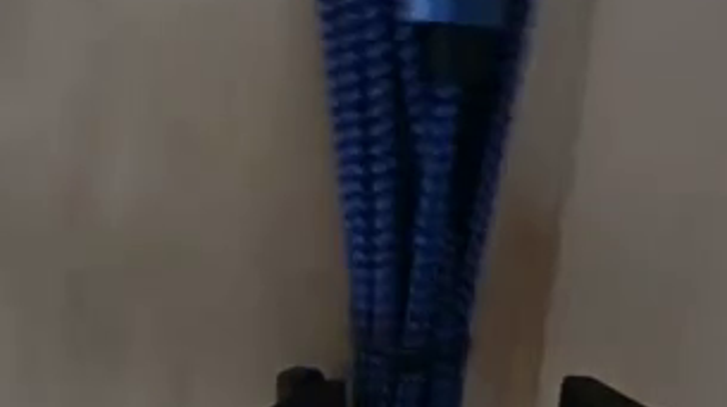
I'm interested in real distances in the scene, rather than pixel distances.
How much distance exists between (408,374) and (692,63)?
6.6 cm

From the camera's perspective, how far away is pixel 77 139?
0.367 feet

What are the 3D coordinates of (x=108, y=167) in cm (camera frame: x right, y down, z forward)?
(-3.6, -0.5, 11.3)

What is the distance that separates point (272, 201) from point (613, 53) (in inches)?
2.23

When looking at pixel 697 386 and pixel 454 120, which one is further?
pixel 697 386

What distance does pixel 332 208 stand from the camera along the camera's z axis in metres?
0.116

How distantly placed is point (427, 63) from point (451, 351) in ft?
0.135

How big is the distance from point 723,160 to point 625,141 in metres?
0.017

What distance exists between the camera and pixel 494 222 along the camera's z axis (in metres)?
0.119

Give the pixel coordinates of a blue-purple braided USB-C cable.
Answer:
(396, 134)

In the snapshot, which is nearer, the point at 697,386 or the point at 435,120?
the point at 435,120

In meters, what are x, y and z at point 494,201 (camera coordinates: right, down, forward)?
(0.020, 0.000, 0.116)

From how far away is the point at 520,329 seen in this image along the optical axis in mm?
121

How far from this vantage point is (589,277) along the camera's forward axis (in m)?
0.124

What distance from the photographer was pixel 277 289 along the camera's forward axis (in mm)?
116

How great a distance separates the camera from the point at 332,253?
0.384 feet

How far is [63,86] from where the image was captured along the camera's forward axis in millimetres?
111
